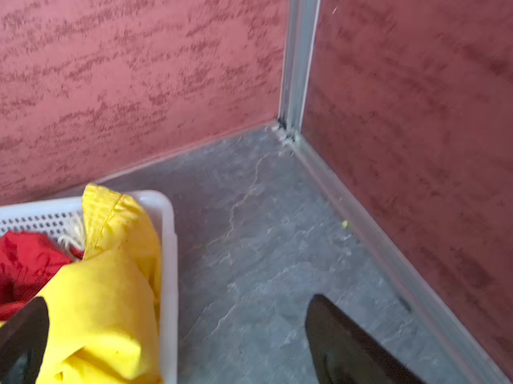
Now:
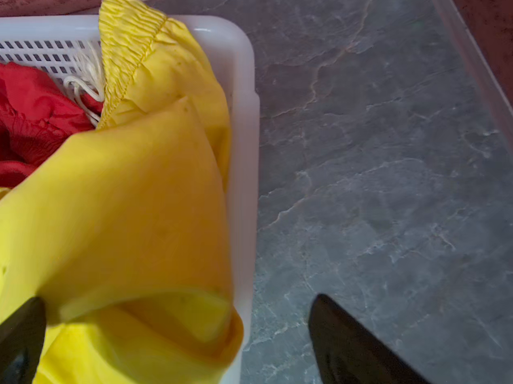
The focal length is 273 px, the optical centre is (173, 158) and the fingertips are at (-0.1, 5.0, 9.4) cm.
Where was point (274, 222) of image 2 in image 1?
[215, 329]
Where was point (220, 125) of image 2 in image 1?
[151, 255]
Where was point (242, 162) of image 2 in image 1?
[169, 276]
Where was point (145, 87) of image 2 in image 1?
[108, 237]
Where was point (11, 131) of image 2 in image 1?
[16, 282]
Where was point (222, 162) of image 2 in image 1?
[155, 279]
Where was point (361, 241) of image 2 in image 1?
[280, 333]
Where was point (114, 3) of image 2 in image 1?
[91, 191]
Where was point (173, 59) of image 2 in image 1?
[124, 219]
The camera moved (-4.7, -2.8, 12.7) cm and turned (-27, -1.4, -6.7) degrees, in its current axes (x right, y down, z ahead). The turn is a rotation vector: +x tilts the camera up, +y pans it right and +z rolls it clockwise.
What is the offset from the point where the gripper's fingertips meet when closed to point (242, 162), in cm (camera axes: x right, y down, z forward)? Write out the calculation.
Same point in image 1: (169, 276)
Lens distortion: small
With the camera's turn undone = (169, 276) rotated by (27, 1.4, 6.7) degrees = (170, 140)
Disparity in x = 170 - 242 = -72 px
Pixels from centre = 170 - 173 = -3 px
Depth = (focal length * move right - pixels from centre * move ahead) / disparity = (273 * (-4.7) - (-3) * 12.7) / (-72) = (-1283.1 - (-38.1)) / (-72) = -1245 / (-72) = 17.3 cm
Right of the camera = (x - centre x) * depth / focal length = (242 - 173) * 17.3 / 273 = 4.4 cm
Down from the camera = (y - centre y) * depth / focal length = (162 - 158) * 17.3 / 273 = 0.3 cm
Offset = (right, down, depth) - fingertips = (4.4, 0.3, 17.3) - (-0.1, 5.0, 9.4) = (4.5, -4.7, 7.9) cm
Between the fingers? no
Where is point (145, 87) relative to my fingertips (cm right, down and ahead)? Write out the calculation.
Same point in image 1: (108, 237)
Lens distortion: small
With the camera's turn undone = (108, 237) rotated by (27, 1.4, 6.7) degrees = (115, 98)
Disparity in x = 115 - 145 = -30 px
Pixels from centre = 115 - 173 = -58 px
Depth = (focal length * move right - pixels from centre * move ahead) / disparity = (273 * (-4.7) - (-58) * 12.7) / (-30) = (-1283.1 - (-736.6)) / (-30) = -546.5 / (-30) = 18.2 cm
Right of the camera ≈ -1.9 cm
Down from the camera ≈ -4.5 cm
Offset = (right, down, depth) - fingertips = (-1.9, -4.5, 18.2) - (-0.1, 5.0, 9.4) = (-1.8, -9.5, 8.8) cm
Between the fingers? no
